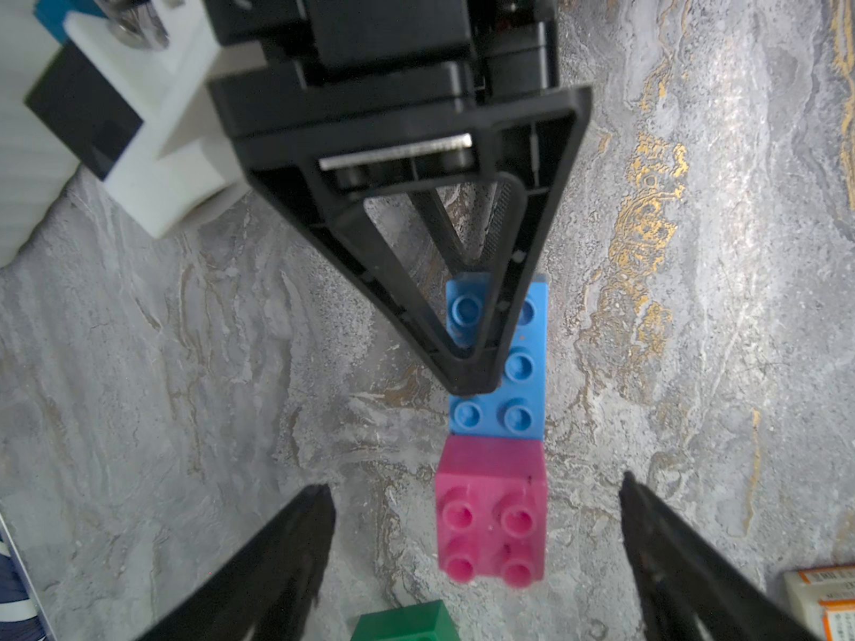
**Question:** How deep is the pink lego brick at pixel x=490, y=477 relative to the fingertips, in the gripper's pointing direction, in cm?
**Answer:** 0.5 centimeters

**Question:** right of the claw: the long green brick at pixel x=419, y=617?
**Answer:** no

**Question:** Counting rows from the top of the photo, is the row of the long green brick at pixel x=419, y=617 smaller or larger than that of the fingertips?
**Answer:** larger

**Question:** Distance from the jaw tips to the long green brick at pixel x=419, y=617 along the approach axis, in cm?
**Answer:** 5.6 centimeters

